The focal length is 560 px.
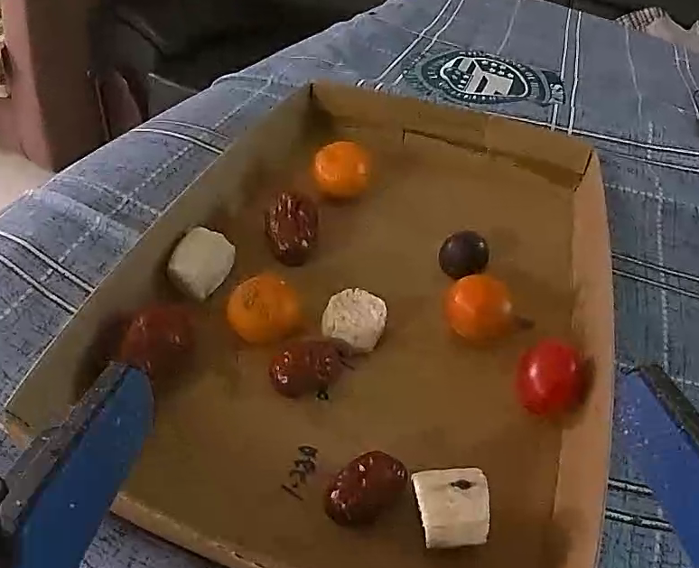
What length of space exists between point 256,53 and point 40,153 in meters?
0.780

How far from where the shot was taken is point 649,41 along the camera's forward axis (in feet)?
2.043

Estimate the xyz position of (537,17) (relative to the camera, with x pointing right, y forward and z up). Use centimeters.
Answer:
(24.4, 63.2, 34.2)

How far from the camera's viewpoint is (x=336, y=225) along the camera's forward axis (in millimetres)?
315

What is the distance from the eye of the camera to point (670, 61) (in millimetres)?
579

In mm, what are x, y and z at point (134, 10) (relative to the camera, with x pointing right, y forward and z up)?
(-586, 1263, 701)

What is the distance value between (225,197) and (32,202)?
5.04 inches

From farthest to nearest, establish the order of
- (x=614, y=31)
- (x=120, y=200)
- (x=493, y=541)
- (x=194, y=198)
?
(x=614, y=31)
(x=120, y=200)
(x=194, y=198)
(x=493, y=541)

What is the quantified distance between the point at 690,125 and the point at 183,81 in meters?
1.127

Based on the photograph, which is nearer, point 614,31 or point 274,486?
point 274,486

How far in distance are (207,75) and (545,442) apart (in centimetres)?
126.8

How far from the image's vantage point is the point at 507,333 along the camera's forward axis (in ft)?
0.866

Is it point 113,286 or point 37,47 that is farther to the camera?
point 37,47

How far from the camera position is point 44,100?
1.363m

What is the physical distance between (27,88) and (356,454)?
1597mm

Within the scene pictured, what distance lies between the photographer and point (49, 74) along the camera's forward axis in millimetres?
1321

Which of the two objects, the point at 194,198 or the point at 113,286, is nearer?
the point at 113,286

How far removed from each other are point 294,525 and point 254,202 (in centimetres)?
19.4

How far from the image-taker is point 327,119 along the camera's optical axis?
0.384m

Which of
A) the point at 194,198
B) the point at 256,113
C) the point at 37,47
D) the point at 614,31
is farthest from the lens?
the point at 37,47

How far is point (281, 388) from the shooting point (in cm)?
22.4

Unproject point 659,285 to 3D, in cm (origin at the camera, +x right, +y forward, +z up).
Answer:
(18.6, 29.9, -0.6)

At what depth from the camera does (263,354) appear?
0.809 feet
